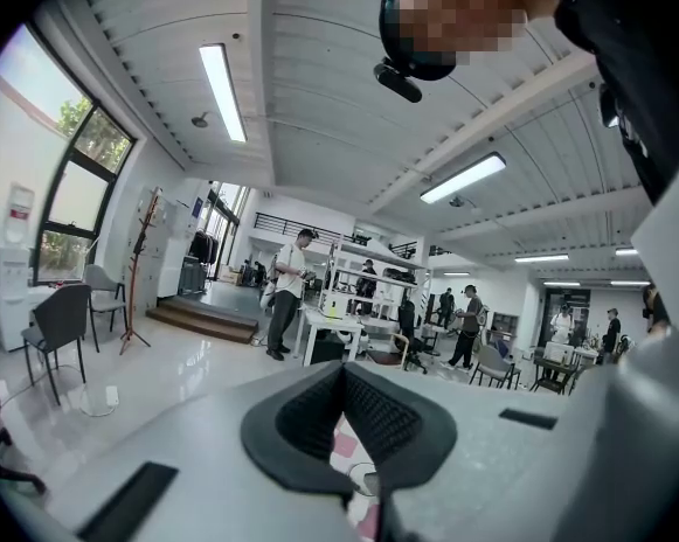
**checking depth order, the surface at (493, 256) or the surface at (468, 215) nearer the camera?**
the surface at (468, 215)

**How far from the camera would you say the surface at (249, 326) is? Use cm.**
260 cm

**Range to the surface at (208, 183)? Use cm.**
350 cm

**What's the camera depth reading for the surface at (265, 139)? Use cm.**
184 cm

**between the surface at (290, 216) and the surface at (423, 189) which is further from camera**
the surface at (290, 216)

